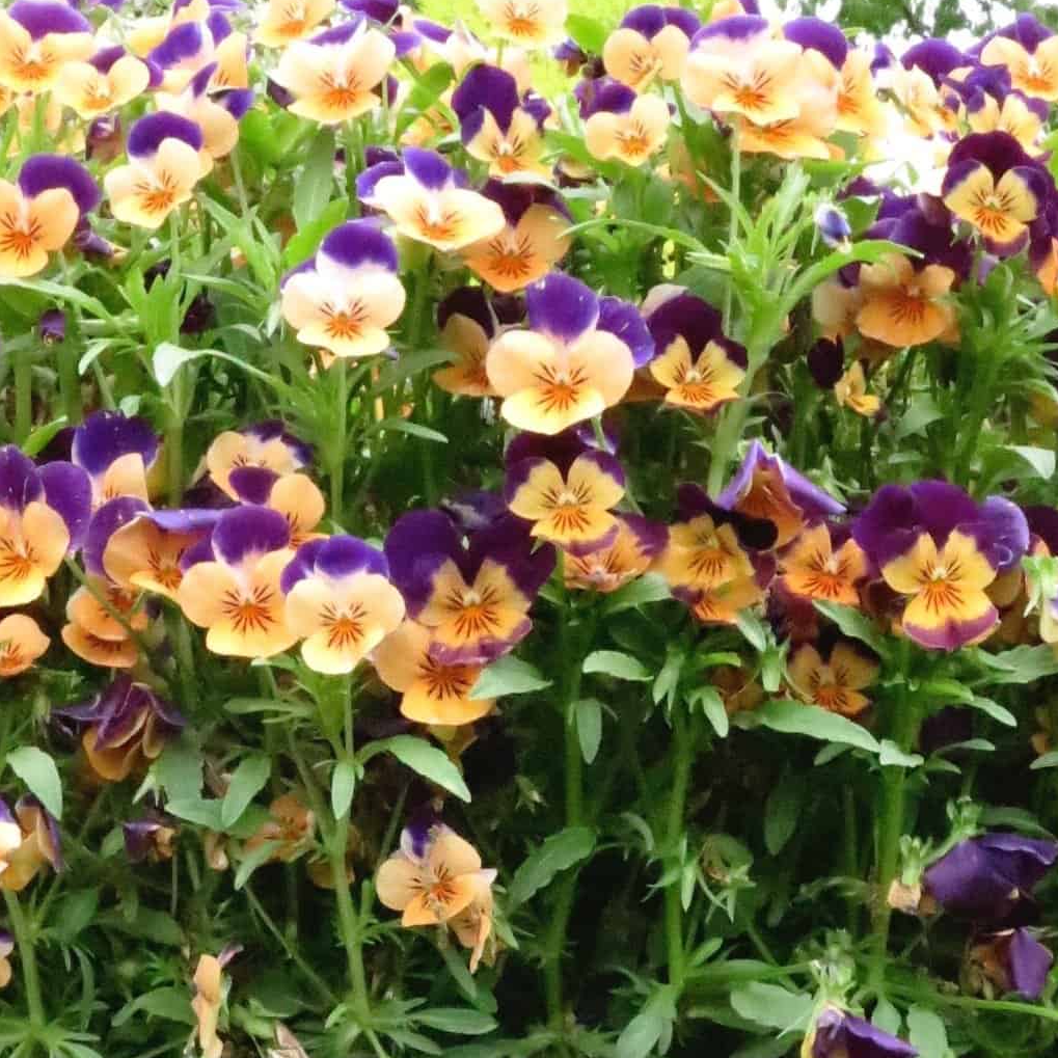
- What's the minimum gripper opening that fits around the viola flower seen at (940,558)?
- 0.048 meters
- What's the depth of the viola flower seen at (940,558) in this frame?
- 0.894 meters
